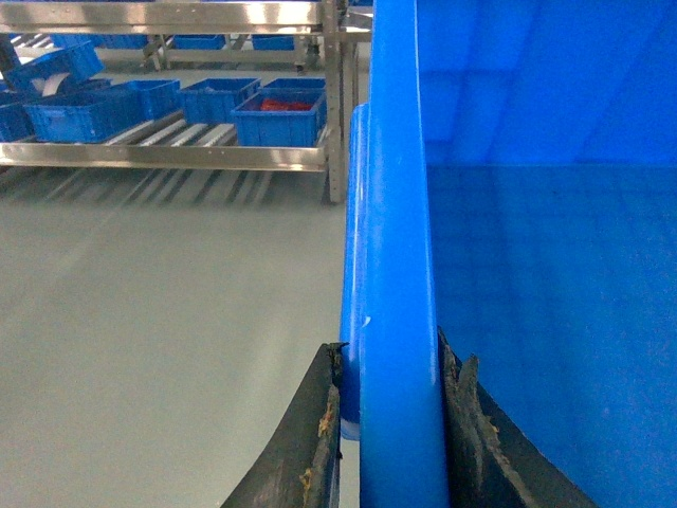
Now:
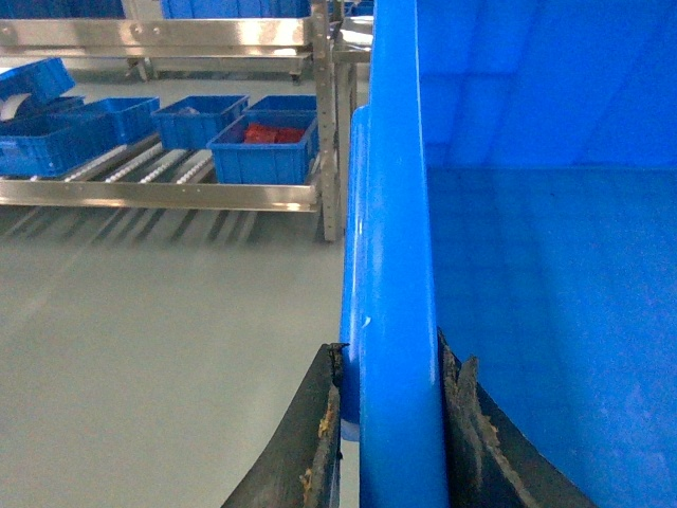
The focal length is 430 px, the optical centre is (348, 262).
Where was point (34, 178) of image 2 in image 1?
[78, 143]
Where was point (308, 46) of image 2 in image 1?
[319, 25]
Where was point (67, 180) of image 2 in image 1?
[107, 144]
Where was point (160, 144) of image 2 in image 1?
[183, 119]
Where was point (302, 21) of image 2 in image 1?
[314, 4]
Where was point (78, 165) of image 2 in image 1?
[115, 134]
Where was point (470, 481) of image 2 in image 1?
on the gripper
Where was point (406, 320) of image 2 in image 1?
moved
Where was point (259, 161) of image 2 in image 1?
[275, 126]
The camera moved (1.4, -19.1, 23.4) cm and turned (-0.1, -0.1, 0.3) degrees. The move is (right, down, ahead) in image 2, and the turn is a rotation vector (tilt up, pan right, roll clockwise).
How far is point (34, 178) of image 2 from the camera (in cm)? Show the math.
Same point in image 1: (78, 143)
Lens distortion: small
Corrected for the turn = (78, 143) rotated by (0.1, 0.1, -0.3) degrees = (78, 144)
Disparity in x = 78 − 34 = 44 px
Pixels from centre = 78 − 348 = -270 px
Depth = (focal length × move right − pixels from centre × move ahead) ÷ disparity = (430 × 1.4 − (-270) × 23.4) ÷ 44 = (602 − (-6318)) ÷ 44 = 6920 ÷ 44 = 157.3 cm
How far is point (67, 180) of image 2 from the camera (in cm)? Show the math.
Same point in image 1: (107, 144)
Lens distortion: small
Corrected for the turn = (107, 144) rotated by (0.1, 0.1, -0.3) degrees = (107, 145)
Disparity in x = 107 − 67 = 40 px
Pixels from centre = 107 − 348 = -241 px
Depth = (focal length × move right − pixels from centre × move ahead) ÷ disparity = (430 × 1.4 − (-241) × 23.4) ÷ 40 = (602 − (-5639.4)) ÷ 40 = 6241.4 ÷ 40 = 156.0 cm
